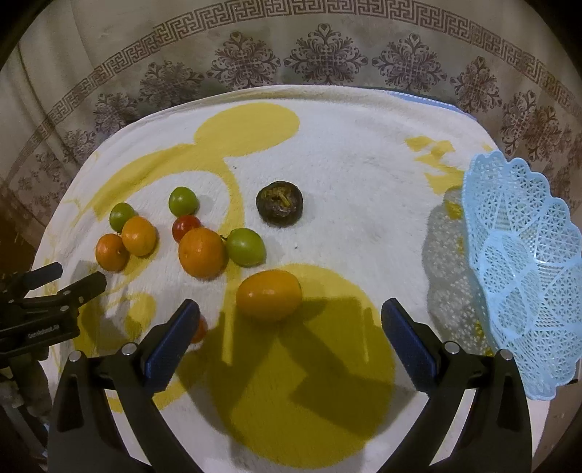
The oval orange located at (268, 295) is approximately 0.044m in width.
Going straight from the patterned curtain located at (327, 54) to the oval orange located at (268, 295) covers 0.387m.
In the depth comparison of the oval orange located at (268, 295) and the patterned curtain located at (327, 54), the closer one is the oval orange.
